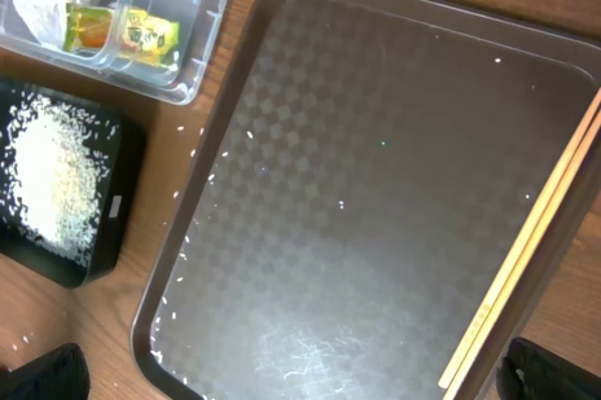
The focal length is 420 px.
Q: What planar move lines the claw up with the brown serving tray near column 403, row 101, no forward motion in inches? Answer in JSON. Count right and up as positive.
A: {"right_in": 4, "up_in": 1}
Q: Does the stick near column 536, row 212 lie left or right of the jaws? Answer in JSON.
A: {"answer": "right"}
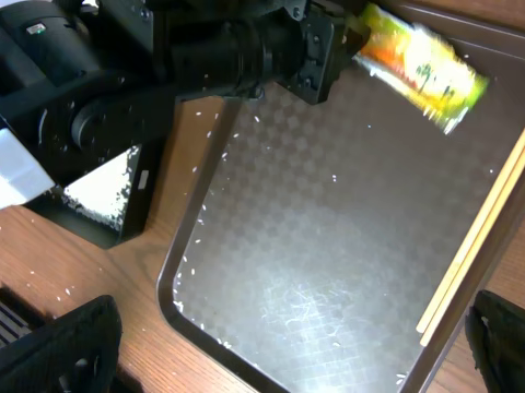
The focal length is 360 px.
Q: What planar move lines the claw up with the green-yellow snack wrapper near column 406, row 56, no forward motion in inches? Answer in JSON. Positive means right and up.
A: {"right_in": 4, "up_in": 2}
Q: Does the brown serving tray near column 336, row 202 lie left or right of the jaws? Answer in JSON.
A: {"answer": "right"}
